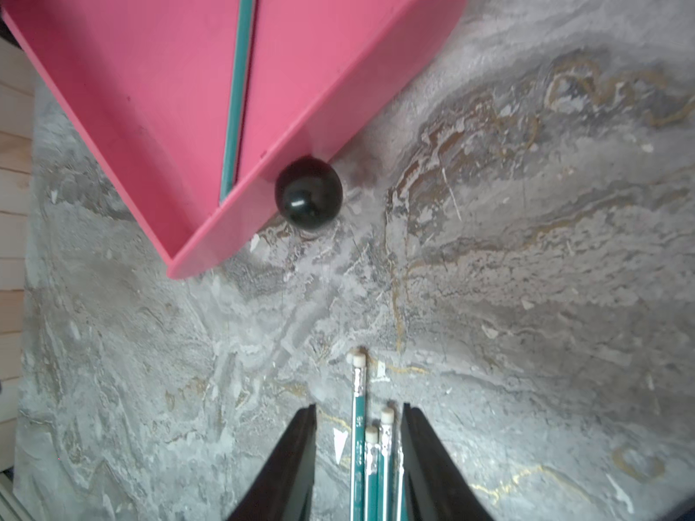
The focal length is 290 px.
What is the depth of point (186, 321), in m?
0.245
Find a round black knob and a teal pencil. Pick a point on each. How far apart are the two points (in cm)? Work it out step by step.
Round black knob: at (309, 189), depth ≈ 12.2 cm
Teal pencil: at (359, 361), depth ≈ 16.2 cm
Difference across the image ≈ 8.3 cm
Depth difference = 16.2 - 12.2 = 4.0 cm
Total distance = √(difference across the image² + depth difference²) = √(8.3² + 4.0²) = 9.2 cm
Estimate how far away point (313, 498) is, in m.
0.061
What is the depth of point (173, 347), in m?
0.251
